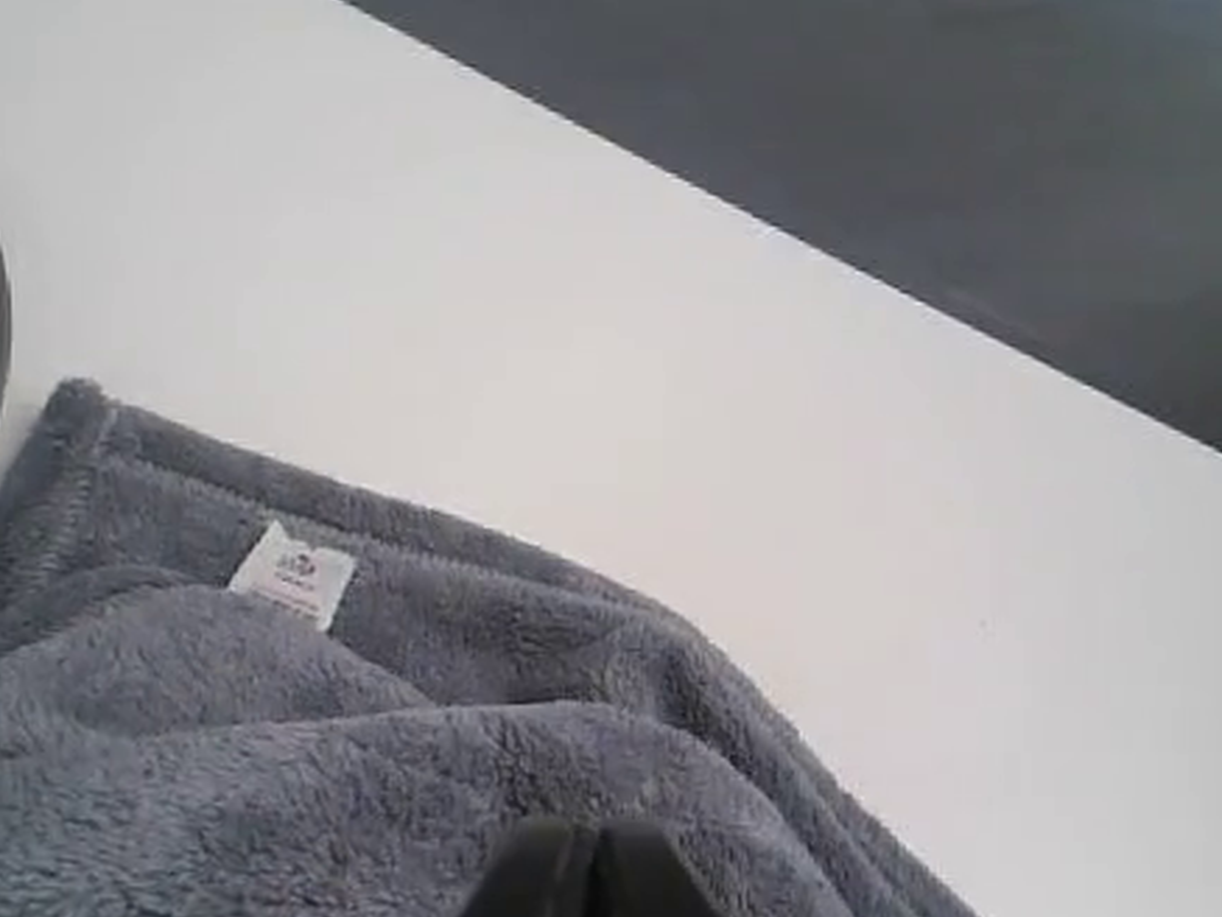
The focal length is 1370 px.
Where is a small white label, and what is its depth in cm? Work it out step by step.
Position in the image: (289, 577)
Edge pixels: (248, 553), (342, 596)
Span in pixels = sqrt((342 - 248)**2 + (596 - 553)**2) = 103 px
True span ~ 2.8 cm
Distance from the camera = focal length * true span / span in pixels = 1370 * 2.8 / 103 = 37.2 cm
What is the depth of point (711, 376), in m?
0.462
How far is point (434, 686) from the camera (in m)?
0.370
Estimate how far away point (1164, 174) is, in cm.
92.3
